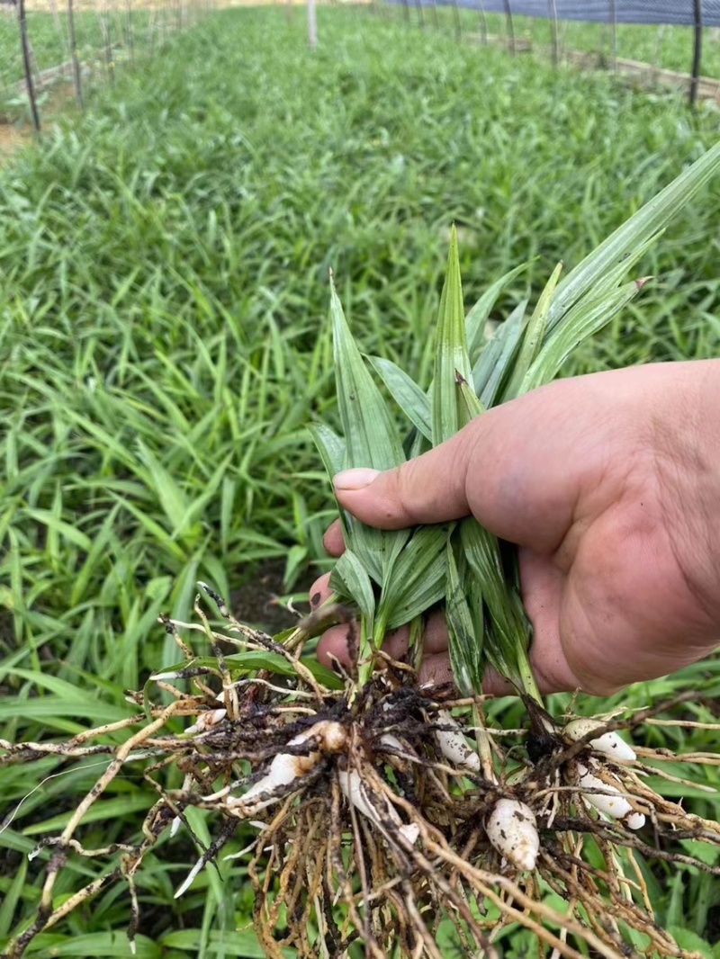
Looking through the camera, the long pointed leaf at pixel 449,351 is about 38.7 centimetres away.
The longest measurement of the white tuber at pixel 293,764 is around 4.8 centimetres.
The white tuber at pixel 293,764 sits 31.5 centimetres from the camera.
